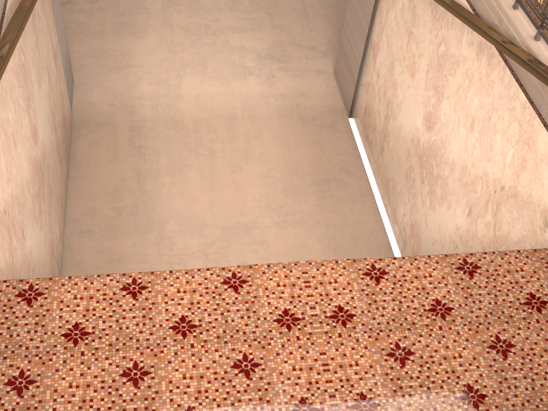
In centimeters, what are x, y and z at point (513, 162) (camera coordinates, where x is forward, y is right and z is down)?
(535, 190, -34)

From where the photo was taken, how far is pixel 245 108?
9.56 metres

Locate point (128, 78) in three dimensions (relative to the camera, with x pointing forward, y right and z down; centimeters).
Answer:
(981, -217, -189)

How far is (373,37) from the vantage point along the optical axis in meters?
8.62

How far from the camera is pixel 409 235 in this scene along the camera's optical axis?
25.0 feet

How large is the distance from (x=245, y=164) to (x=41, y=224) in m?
3.19

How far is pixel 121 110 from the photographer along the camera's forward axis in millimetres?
9291

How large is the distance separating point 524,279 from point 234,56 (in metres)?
7.36

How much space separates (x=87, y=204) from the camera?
8010 millimetres

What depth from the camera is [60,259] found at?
729cm

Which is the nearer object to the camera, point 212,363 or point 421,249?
point 212,363

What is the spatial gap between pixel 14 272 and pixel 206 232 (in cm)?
308

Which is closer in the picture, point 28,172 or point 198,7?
point 28,172

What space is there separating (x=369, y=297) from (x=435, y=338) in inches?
16.4

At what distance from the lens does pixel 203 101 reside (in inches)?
377

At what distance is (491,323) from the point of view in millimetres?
3670

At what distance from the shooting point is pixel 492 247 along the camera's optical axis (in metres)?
5.71

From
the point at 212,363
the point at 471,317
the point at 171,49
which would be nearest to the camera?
the point at 212,363

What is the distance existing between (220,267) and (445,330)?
1303mm

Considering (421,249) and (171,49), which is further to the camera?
(171,49)

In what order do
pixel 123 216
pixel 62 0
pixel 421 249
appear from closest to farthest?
pixel 421 249, pixel 123 216, pixel 62 0

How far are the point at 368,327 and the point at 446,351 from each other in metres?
0.43

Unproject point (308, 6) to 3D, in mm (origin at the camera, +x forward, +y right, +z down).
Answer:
(11610, 579, -3419)
